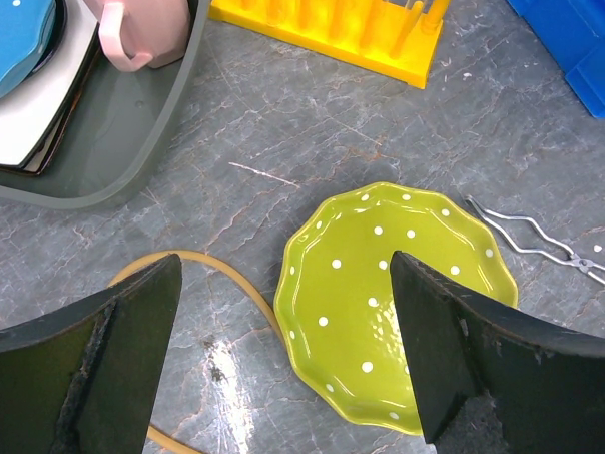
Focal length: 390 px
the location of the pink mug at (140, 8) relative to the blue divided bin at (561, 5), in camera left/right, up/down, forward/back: 37 centimetres left, 4 centimetres down and 6 centimetres back
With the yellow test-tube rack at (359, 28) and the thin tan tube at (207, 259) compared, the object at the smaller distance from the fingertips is the thin tan tube.
